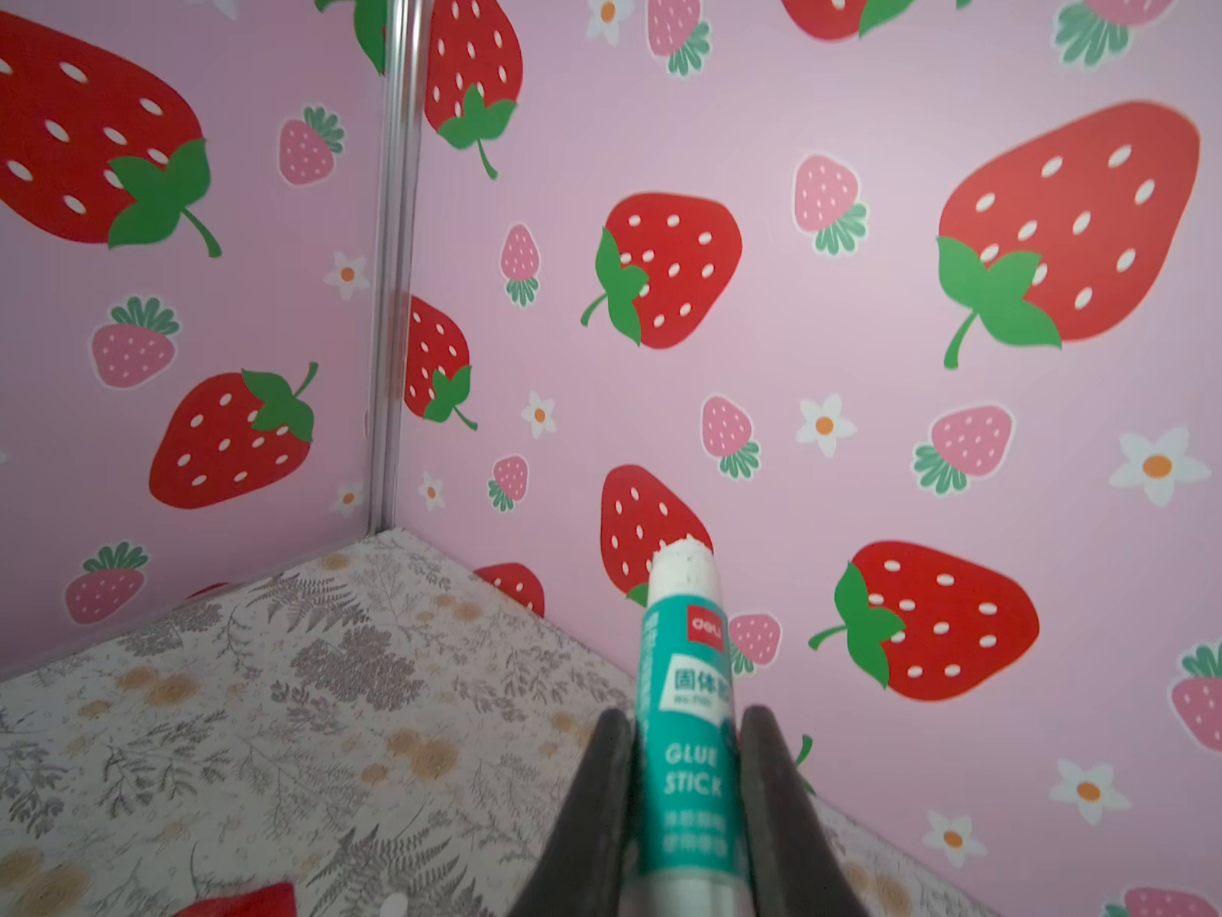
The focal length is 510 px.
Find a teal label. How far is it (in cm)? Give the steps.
Pixel: (689, 807)
Endpoints: (668, 598), (692, 868)
Apparent size = √((692 - 668)² + (868 - 598)²) = 271 px
Real size ≈ 4.0 cm
Distance from the camera = focal length × real size / apparent size = 510 × 4.0 / 271 = 7.5 cm
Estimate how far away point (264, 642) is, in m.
0.600
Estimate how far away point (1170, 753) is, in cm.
47.5
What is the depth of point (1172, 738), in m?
0.472
